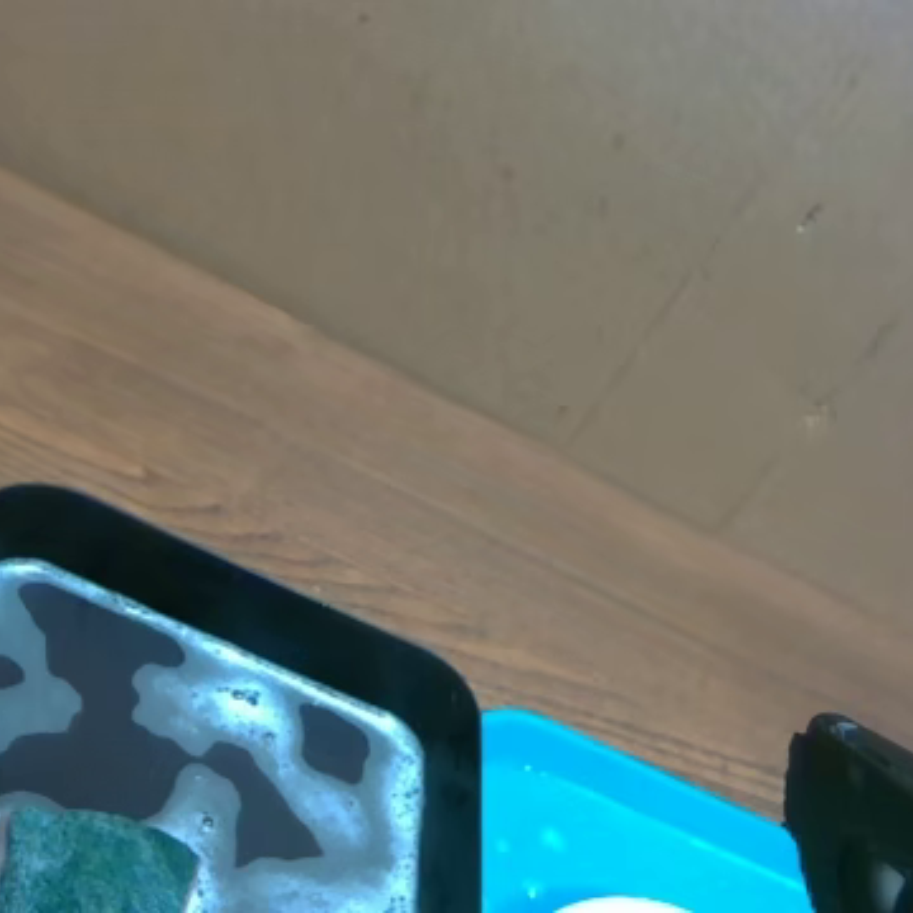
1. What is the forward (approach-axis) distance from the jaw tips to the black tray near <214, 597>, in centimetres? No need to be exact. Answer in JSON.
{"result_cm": 18}
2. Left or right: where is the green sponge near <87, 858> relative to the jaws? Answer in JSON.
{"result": "left"}
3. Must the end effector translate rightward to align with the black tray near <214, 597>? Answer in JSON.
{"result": false}
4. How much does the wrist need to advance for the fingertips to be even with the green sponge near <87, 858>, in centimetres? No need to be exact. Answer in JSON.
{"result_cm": 7}
